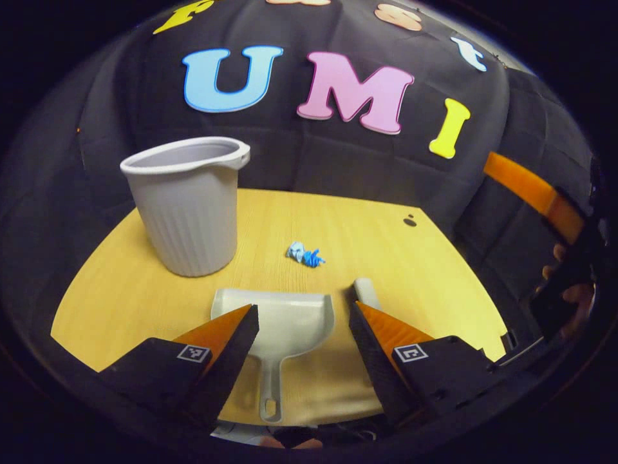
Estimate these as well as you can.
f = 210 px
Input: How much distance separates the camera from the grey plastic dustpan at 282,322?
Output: Approx. 286mm
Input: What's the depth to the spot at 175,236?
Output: Approx. 248mm
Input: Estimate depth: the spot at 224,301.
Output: Approx. 289mm
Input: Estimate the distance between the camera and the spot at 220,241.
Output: Approx. 306mm
